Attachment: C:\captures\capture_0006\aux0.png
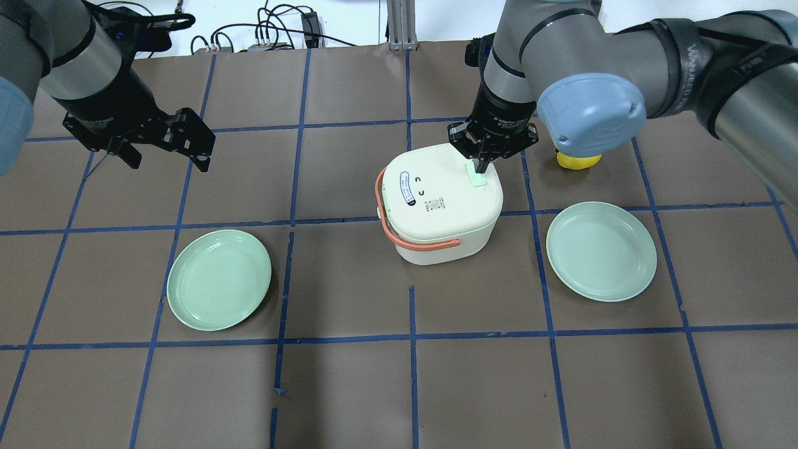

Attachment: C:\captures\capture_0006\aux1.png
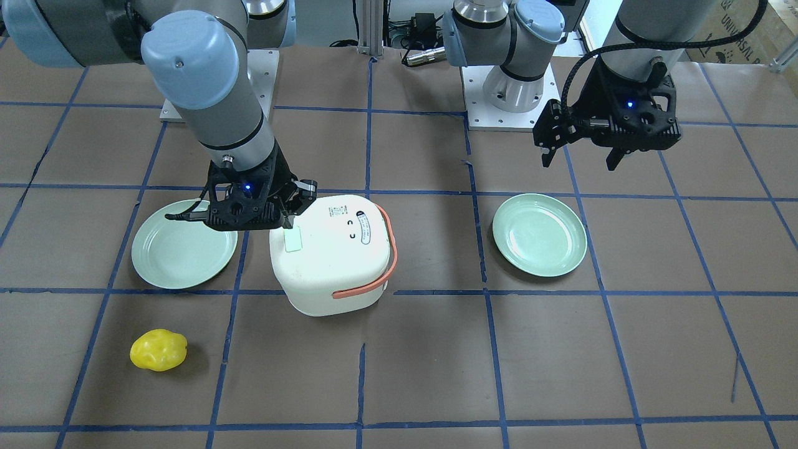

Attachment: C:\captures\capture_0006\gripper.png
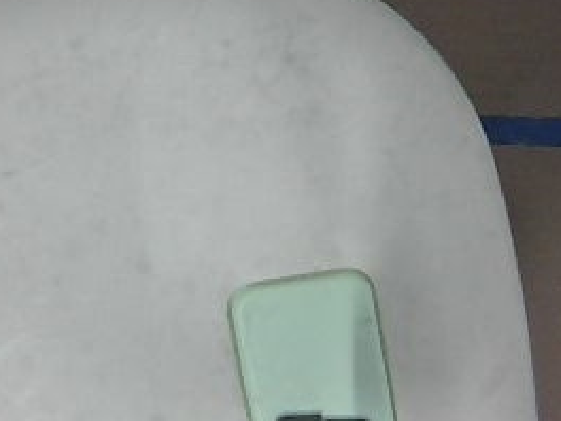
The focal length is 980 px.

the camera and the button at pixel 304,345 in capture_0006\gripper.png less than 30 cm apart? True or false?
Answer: True
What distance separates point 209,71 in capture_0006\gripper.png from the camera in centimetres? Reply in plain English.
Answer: Estimated at 16.6 cm.
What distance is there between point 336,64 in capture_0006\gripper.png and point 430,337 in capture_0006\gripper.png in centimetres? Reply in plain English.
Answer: approx 5.0 cm
